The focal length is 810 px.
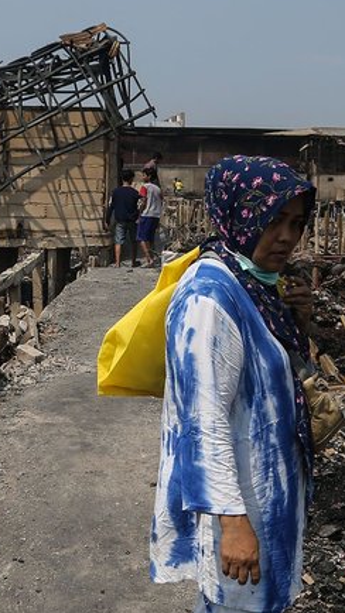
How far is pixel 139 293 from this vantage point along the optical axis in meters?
10.7

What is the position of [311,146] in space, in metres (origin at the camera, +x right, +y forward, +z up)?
(5.12, 30.39, 5.87)

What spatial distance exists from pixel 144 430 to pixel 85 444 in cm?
54

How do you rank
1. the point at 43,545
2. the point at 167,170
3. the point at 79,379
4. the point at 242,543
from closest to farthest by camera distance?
the point at 242,543 < the point at 43,545 < the point at 79,379 < the point at 167,170

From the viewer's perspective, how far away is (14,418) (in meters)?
5.80

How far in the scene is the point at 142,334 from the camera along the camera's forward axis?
243 centimetres

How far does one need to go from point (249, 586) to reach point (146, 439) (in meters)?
3.37

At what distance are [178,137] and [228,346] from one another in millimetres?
31506

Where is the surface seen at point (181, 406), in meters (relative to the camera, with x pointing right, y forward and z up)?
(0.02, 2.16, -0.27)

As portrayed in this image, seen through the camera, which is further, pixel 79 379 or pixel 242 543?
pixel 79 379

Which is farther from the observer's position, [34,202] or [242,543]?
[34,202]

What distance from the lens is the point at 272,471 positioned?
2.21 m

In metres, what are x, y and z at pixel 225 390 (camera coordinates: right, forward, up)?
(0.14, 2.11, -0.22)

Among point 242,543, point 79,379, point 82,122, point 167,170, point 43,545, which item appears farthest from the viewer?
point 167,170

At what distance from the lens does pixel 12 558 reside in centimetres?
377

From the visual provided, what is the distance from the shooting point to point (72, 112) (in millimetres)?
15337

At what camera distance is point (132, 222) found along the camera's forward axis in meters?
12.5

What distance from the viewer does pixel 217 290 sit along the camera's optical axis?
84.1 inches

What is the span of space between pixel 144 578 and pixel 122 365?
160cm

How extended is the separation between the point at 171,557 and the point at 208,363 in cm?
64

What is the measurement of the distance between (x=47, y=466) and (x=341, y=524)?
8.36 ft

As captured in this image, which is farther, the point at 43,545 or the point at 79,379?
the point at 79,379

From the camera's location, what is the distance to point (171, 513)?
2.30 m
